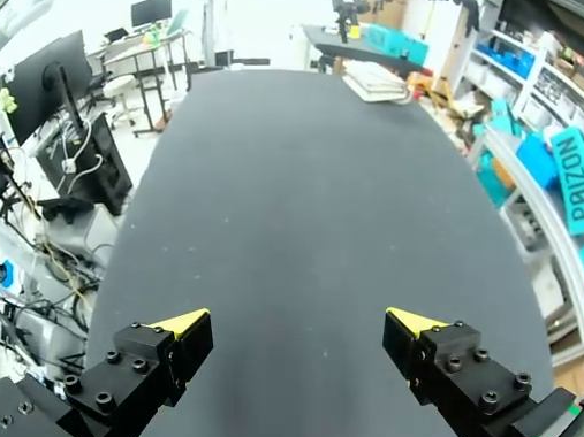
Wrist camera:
### is the bag located at (377, 79) further away than 100 centimetres from cam
(Y/N)
N

### Taking depth into account, what's the distance between the spot at pixel (215, 62) and the bag located at (377, 79)? Use centimetres. No need to be exact. Say it as you would aloud.
One hundred sixty-six centimetres

### Determine whether the spot at pixel (396, 332) is positioned farther from the camera than the spot at pixel (230, 199). (Y/N)
N

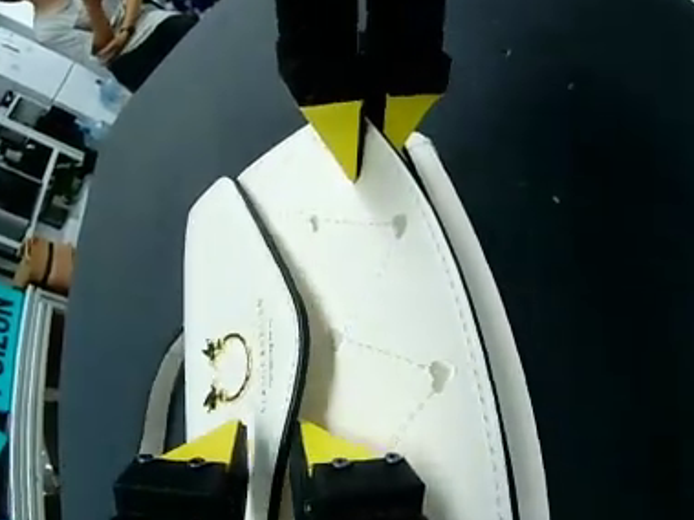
### is the gold clasp located at (222, 374) further away than 9 centimetres from cam
(Y/N)
Y

### Taking depth into account, what's the distance between the spot at pixel (108, 195) and the spot at pixel (105, 110)? Use centimetres. No need to be exact. Say it as you would aloud.
Four hundred five centimetres

### Determine whether the spot at pixel (308, 469) is positioned farther from the camera than the spot at pixel (557, 215). (Y/N)
N

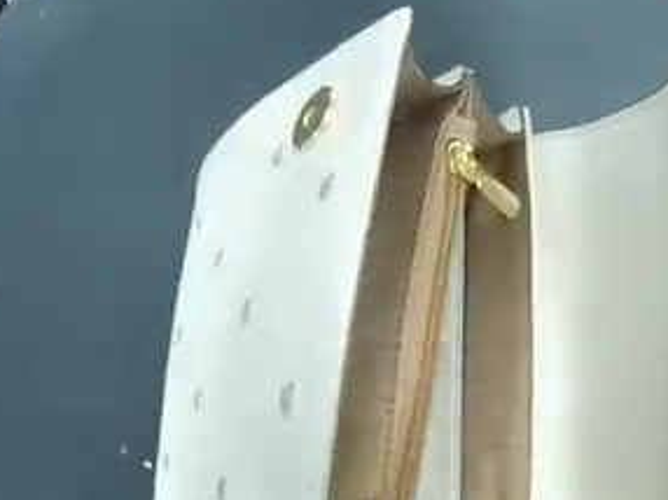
### is the spot at pixel (89, 452) further away than 25 centimetres from cam
(Y/N)
N

### Taking depth into account, what's the distance between the spot at pixel (631, 295) and the spot at pixel (648, 459)? Use centimetres. No need to be exact. Say it as you would aloud.
Four centimetres

### Determine whether the spot at pixel (94, 307) is positioned farther from the camera than the spot at pixel (545, 127). (Y/N)
N

